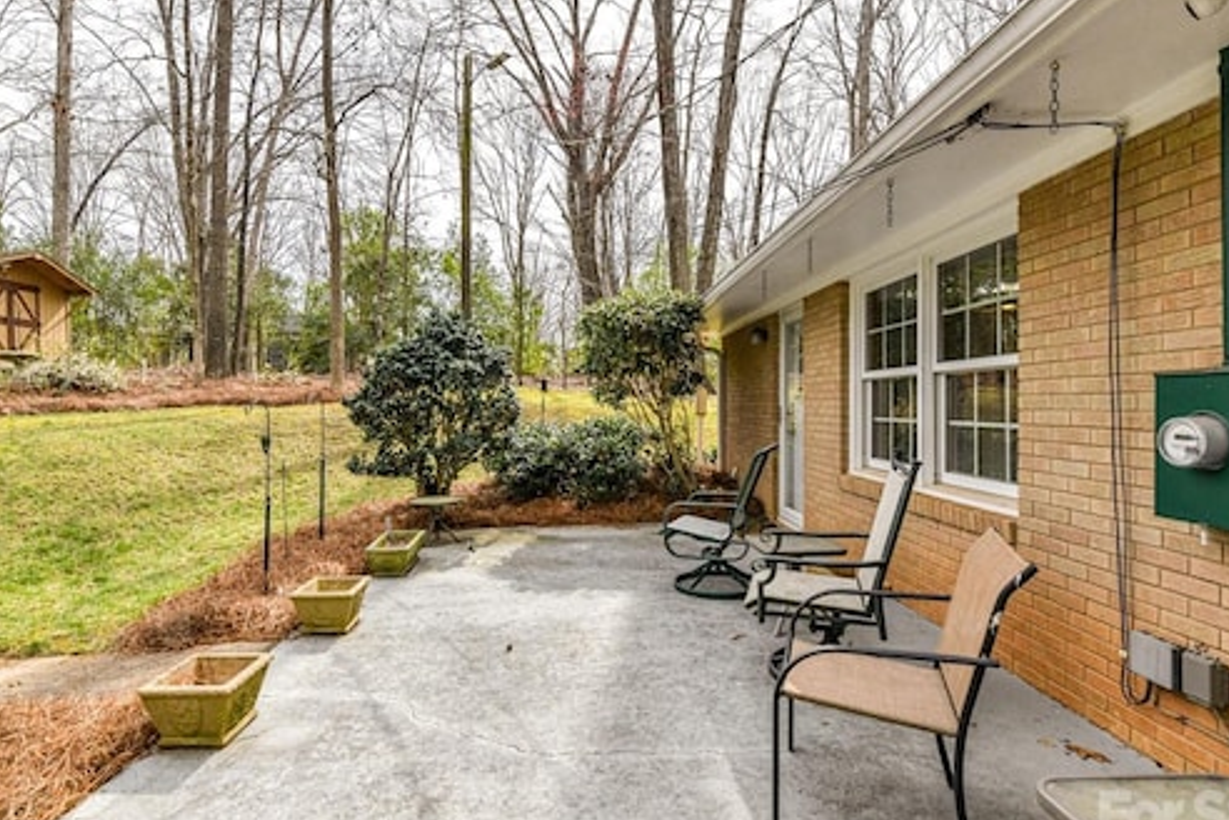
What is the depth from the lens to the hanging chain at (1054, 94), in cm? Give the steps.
Opposite edges: (1056, 60), (1053, 130)
True span across the line of sight ≈ 24.7 cm
Span in pixels = √((1056 - 1053)² + (130 - 60)²) = 70 px
Focal length ≈ 710 px
Depth = focal length · true span / span in pixels = 710 · 24.7 / 70 = 250.5 cm
